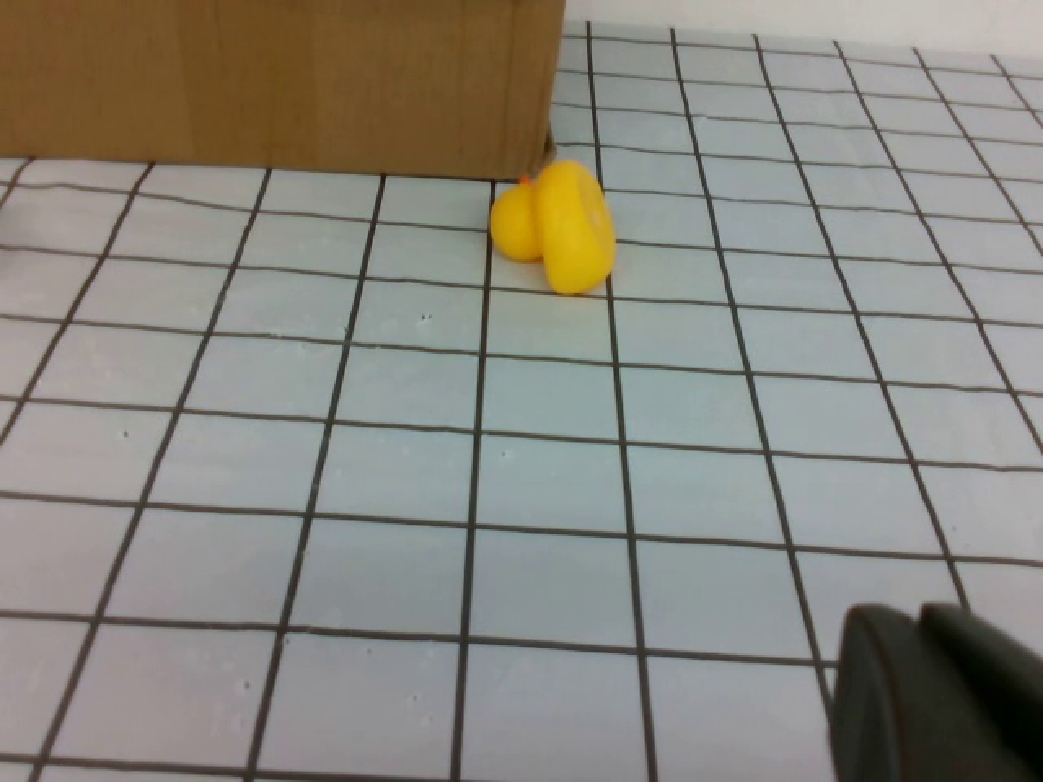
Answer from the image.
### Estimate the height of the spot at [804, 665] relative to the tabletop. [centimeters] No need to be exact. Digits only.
0

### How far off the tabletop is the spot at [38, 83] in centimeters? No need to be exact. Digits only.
4

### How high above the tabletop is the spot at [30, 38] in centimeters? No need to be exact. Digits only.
5

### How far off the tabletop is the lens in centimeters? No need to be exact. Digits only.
23

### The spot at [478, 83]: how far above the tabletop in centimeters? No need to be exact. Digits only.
5

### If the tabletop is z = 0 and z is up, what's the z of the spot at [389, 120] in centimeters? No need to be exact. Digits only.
3

